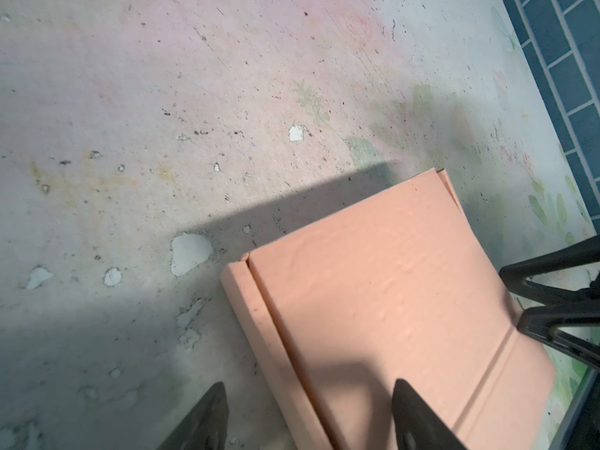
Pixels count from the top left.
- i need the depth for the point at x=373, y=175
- 203 mm
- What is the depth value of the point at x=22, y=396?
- 89 mm
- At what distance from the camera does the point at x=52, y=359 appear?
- 95 mm
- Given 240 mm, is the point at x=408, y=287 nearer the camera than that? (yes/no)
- yes
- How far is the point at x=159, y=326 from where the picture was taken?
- 113 mm
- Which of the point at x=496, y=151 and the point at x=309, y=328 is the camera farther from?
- the point at x=496, y=151
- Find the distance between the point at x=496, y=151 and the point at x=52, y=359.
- 428 mm
